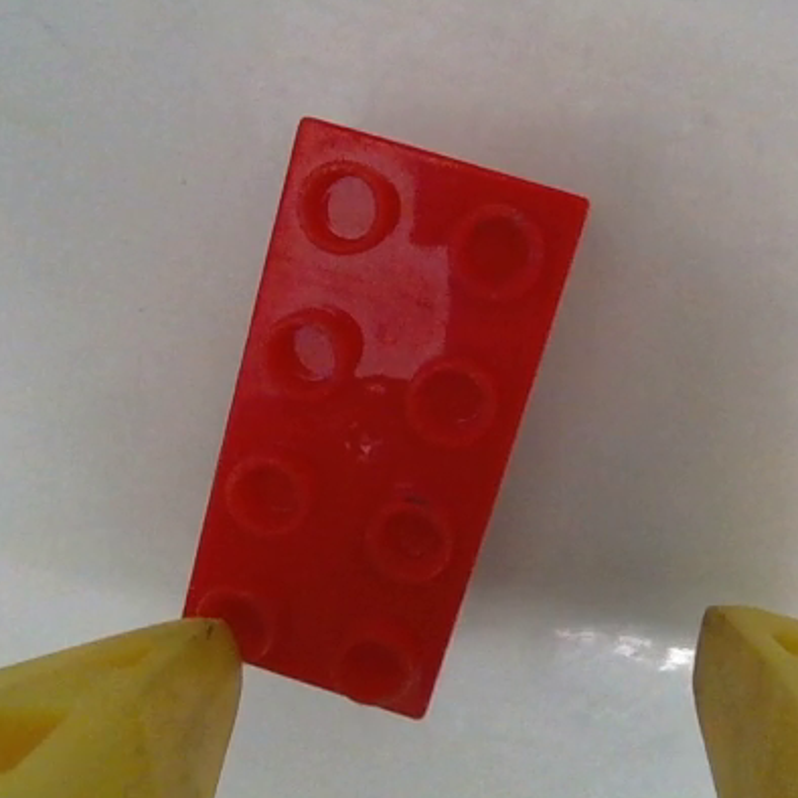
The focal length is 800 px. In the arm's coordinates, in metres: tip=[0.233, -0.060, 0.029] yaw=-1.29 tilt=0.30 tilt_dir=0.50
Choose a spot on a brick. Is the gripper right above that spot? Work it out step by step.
Brick: pixel (387, 438)
Spot straight below the gripper: (459, 649)
Gap right in the picture ≈ -0.008 m
Gap up in the picture ≈ 0.027 m
Picture right, in the arm's axes = (cos(yaw), sin(yaw)) = (cos(-1.29), sin(-1.29)) = (0.277, -0.961)
Picture up, in the arm's axes = (-sin(yaw), cos(yaw)) = (0.961, 0.277)
Move = gap right × picture right + gap up × picture up = -0.008 × (0.277, -0.961) + 0.027 × (0.961, 0.277) = (0.024, 0.015) m
New position = tip + move = (0.233, -0.060) + (0.024, 0.015) = (0.257, -0.045) m
Length of the move = √(0.024² + 0.015²) = 0.028 m
Lined up (within 0.02 m)? 0.028 ≥ 0.02, so no
